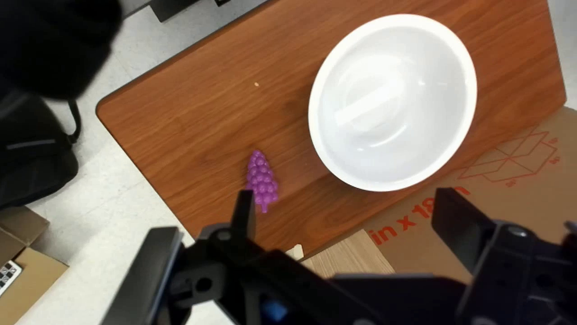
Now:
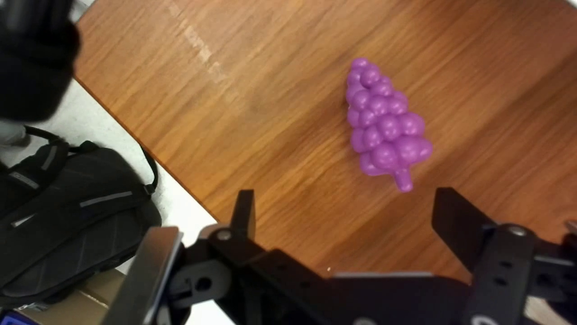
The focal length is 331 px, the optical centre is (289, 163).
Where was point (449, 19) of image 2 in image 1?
[298, 141]
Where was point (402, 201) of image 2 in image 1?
[264, 213]
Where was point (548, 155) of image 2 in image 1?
[327, 203]
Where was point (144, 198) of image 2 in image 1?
[66, 147]
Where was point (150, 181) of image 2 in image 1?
[72, 131]
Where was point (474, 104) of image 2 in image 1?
[302, 177]
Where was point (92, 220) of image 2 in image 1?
[17, 162]
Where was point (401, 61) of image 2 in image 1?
[275, 154]
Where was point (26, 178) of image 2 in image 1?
out of view
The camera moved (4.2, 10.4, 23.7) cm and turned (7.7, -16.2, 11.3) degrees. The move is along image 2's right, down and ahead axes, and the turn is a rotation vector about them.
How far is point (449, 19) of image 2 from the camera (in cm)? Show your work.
Match in image 1: (298, 141)
Lens distortion: small
Corrected for the turn = (298, 141) rotated by (-7.7, 16.2, -11.3) degrees = (394, 175)
Parallax in y = 175 - 19 = 156 px
Pixels from centre = 175 - 163 = 12 px
Depth = (focal length * move down - pixels from centre * move ahead) / parallax = (331 * 10.4 - 12 * 23.7) / 156 = (3442.4 - 284.4) / 156 = 3158 / 156 = 20.2 cm
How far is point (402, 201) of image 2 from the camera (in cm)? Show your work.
Match in image 1: (264, 213)
Lens distortion: small
Corrected for the turn = (264, 213) rotated by (-7.7, 16.2, -11.3) degrees = (374, 256)
Parallax in y = 256 - 201 = 55 px
Pixels from centre = 256 - 163 = 93 px
Depth = (focal length * move down - pixels from centre * move ahead) / parallax = (331 * 10.4 - 93 * 23.7) / 55 = (3442.4 - 2204.1) / 55 = 1238.3 / 55 = 22.5 cm
